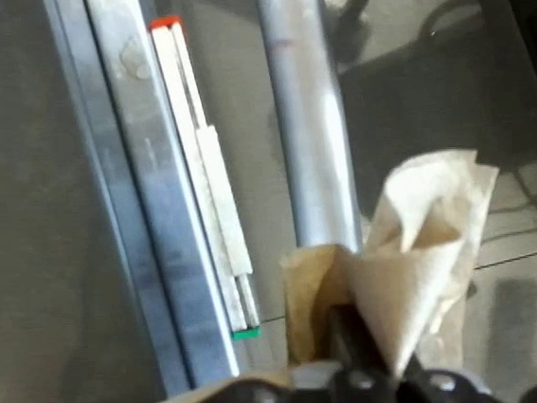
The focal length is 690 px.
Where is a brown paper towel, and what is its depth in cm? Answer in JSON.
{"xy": [405, 278], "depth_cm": 13.7}
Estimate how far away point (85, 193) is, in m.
0.16
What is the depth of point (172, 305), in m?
0.20
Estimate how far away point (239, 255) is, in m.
0.21
